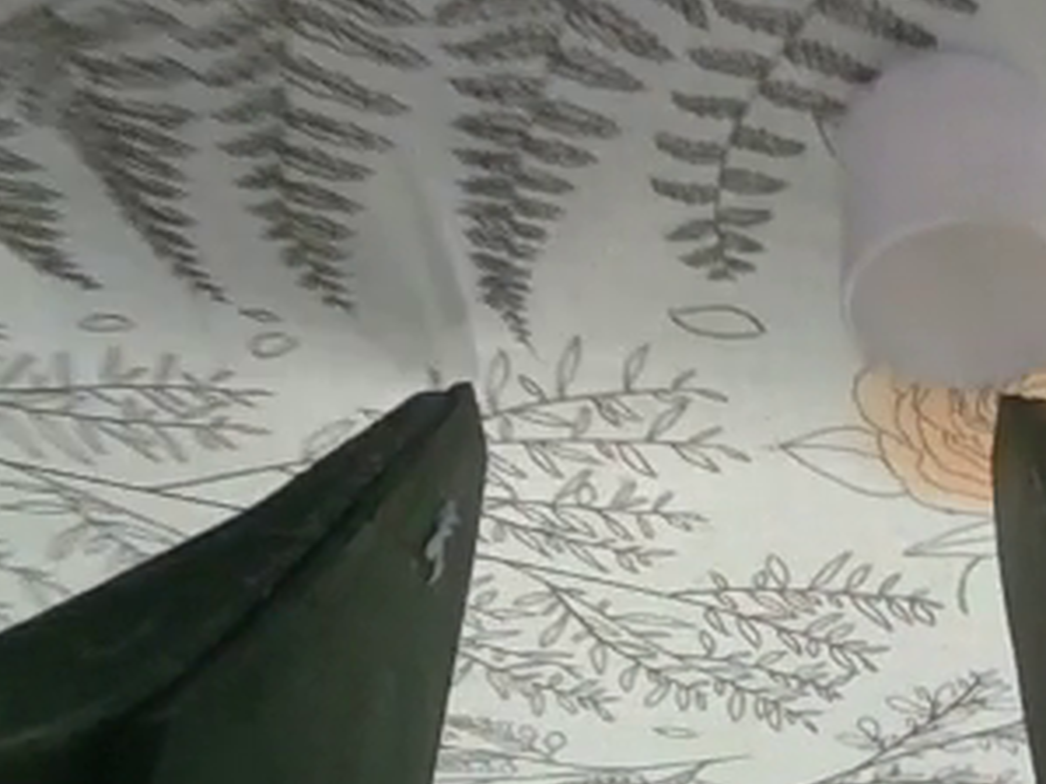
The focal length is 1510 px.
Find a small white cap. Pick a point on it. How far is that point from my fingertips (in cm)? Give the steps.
Where the fingertips would meet: at (726, 426), depth ≈ 14.9 cm
Small white cap: at (963, 246), depth ≈ 12.0 cm
Ahead = object depth - fingertip depth = 12.0 - 14.9 = -2.9 cm
Right of the fingertips ≈ 1.9 cm
Down from the fingertips ≈ -1.8 cm
Straight-line distance = √(ahead² + right² + down²) = √((-2.9)² + 1.9² + (-1.8)²) = 3.9 cm
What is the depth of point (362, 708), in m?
0.105
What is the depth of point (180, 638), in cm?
8.4
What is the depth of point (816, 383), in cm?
15.8
